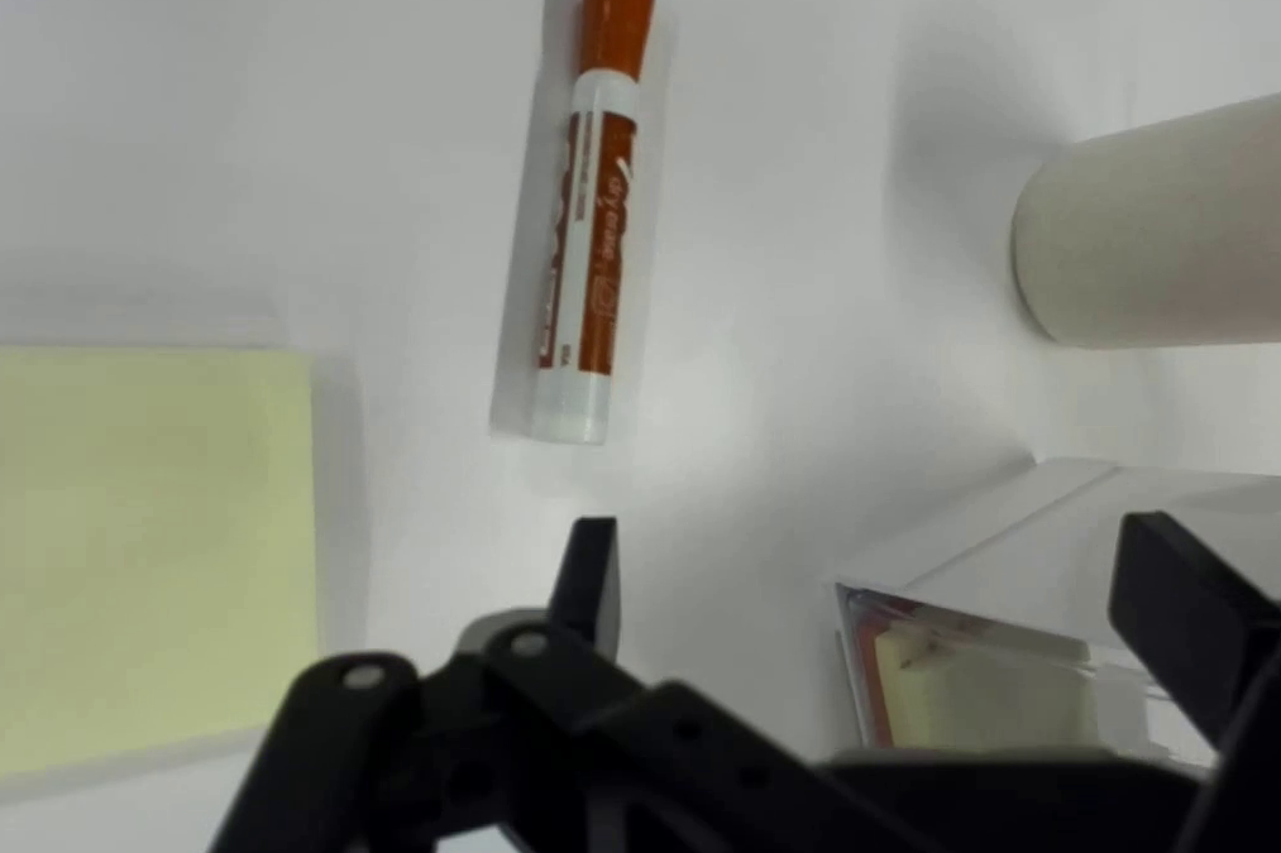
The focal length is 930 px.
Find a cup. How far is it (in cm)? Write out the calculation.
Pixel: (1199, 228)
Endpoints: (1210, 110), (1222, 343)
Apparent size = √((1222 − 1210)² + (343 − 110)²) = 233 px
True size ≈ 7.4 cm
Distance from the camera = focal length × true size ÷ apparent size = 930 × 7.4 ÷ 233 = 29.5 cm
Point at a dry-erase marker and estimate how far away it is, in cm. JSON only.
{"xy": [596, 221], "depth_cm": 22.1}
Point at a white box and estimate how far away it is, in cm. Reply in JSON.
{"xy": [1055, 550], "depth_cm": 27.1}
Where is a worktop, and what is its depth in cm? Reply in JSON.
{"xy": [807, 151], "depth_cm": 28.2}
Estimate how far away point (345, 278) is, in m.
0.204
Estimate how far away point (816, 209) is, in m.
0.286
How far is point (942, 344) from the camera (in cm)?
32.2
